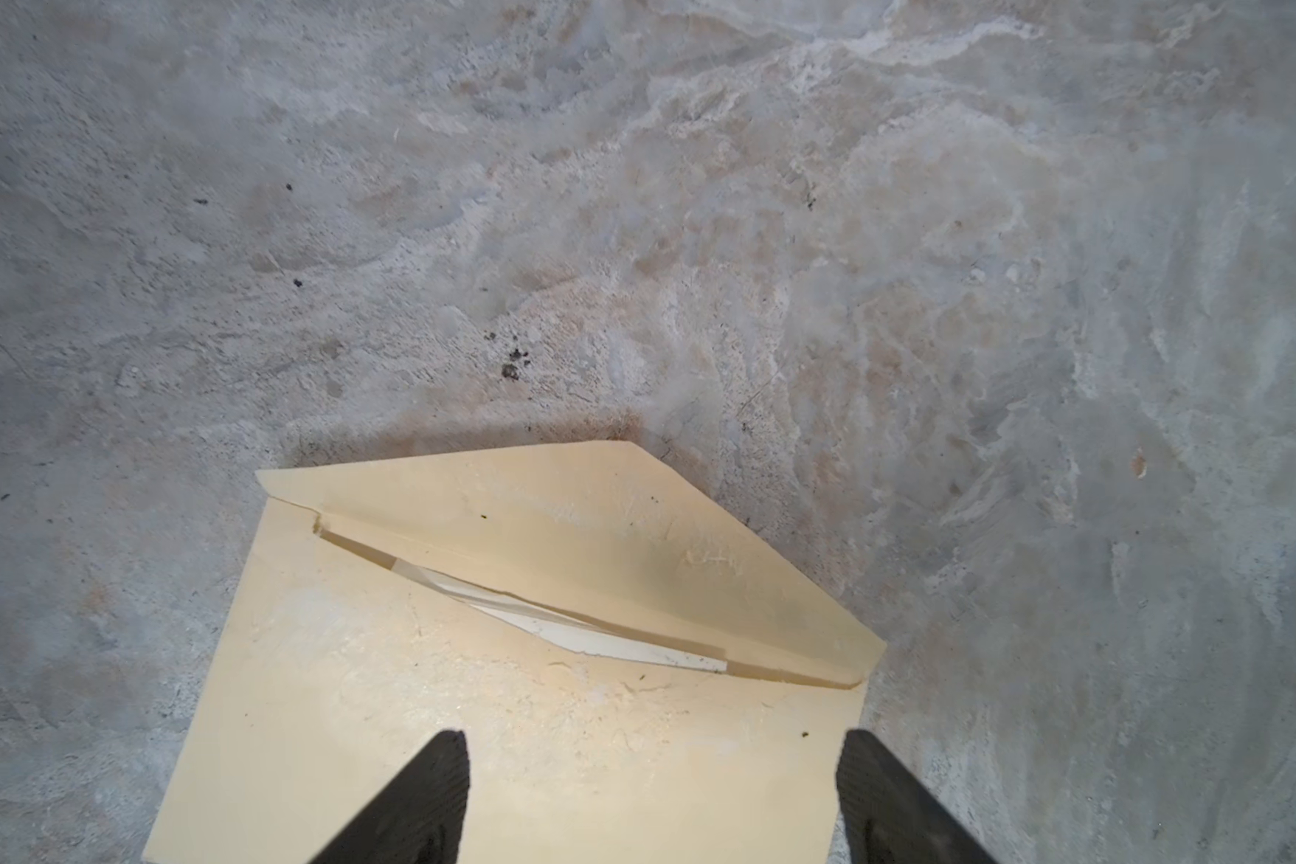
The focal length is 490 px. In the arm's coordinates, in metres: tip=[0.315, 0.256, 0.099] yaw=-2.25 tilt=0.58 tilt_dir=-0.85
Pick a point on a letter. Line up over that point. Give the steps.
Letter: at (573, 624)
Spot straight below the gripper: (611, 654)
Offset right in the image ≈ -0.015 m
Offset up in the image ≈ 0.010 m
Image right, in the arm's axes = (cos(yaw), sin(yaw)) = (cos(-2.25), sin(-2.25)) = (-0.628, -0.778)
Image up, in the arm's axes = (-sin(yaw), cos(yaw)) = (0.778, -0.628)
Move = offset right · image right + offset up · image up = -0.015 · (-0.628, -0.778) + 0.010 · (0.778, -0.628) = (0.017, 0.005) m
Target = tip + move = (0.315, 0.256) + (0.017, 0.005) = (0.332, 0.261) m
Distance to move = √(0.017² + 0.005²) = 0.018 m
Already lined up (within 0.02 m)? 0.018 < 0.02, so yes
